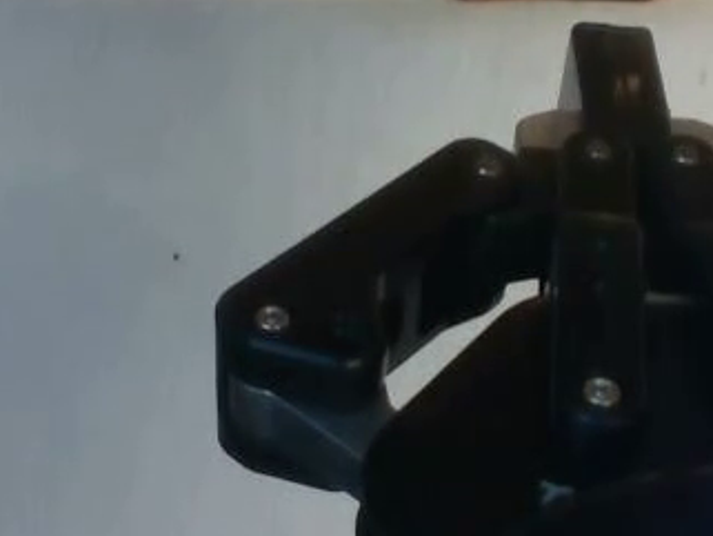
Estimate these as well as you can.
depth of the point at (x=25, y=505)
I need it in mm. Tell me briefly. The point at (x=25, y=505) is at a depth of 480 mm.
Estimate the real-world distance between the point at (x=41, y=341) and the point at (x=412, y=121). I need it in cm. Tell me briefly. The estimated distance from the point at (x=412, y=121) to the point at (x=41, y=341) is 14.4 cm.
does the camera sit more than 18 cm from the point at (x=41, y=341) yep
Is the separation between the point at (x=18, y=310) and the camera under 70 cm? yep
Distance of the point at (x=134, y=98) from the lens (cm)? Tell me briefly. The depth of the point at (x=134, y=98) is 41.3 cm.
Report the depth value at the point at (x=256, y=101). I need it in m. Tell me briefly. The distance between the lens and the point at (x=256, y=101) is 0.413 m.
